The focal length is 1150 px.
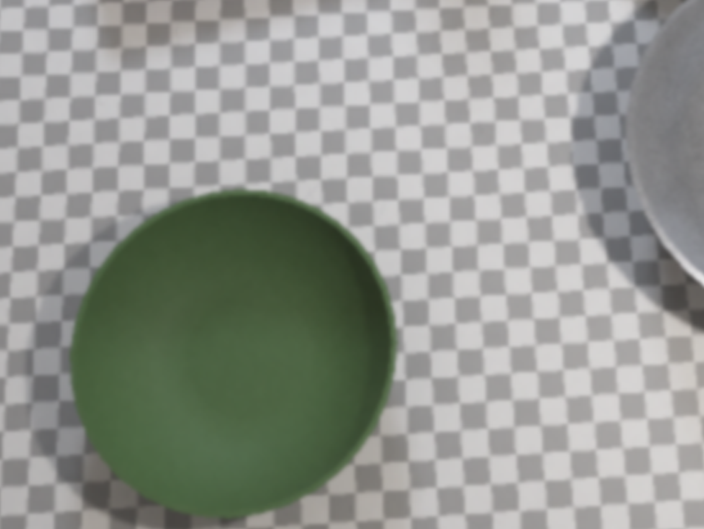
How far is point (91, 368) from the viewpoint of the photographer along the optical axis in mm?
596

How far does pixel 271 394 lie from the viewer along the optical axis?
613 millimetres

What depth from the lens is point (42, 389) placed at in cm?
63.2

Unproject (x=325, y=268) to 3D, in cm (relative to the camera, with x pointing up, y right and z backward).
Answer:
(-0.2, -1.3, -61.0)

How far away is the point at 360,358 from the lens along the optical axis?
0.599 metres

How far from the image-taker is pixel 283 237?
612mm

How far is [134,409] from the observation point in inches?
23.87

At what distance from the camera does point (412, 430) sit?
1.988ft

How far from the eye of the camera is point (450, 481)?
599 mm

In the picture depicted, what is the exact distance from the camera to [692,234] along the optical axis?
58.6cm
